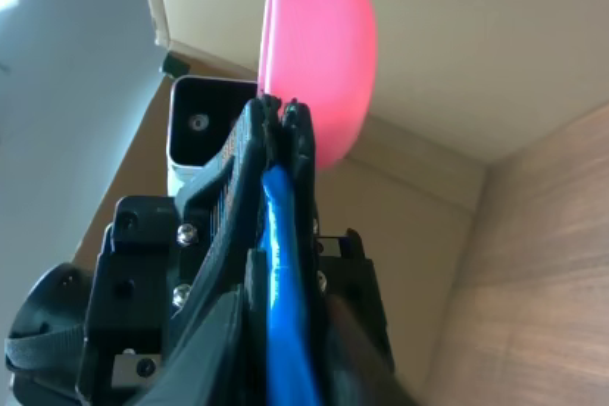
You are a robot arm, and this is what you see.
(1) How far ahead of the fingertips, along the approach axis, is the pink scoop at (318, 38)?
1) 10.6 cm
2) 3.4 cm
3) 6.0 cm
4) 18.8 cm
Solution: 3)
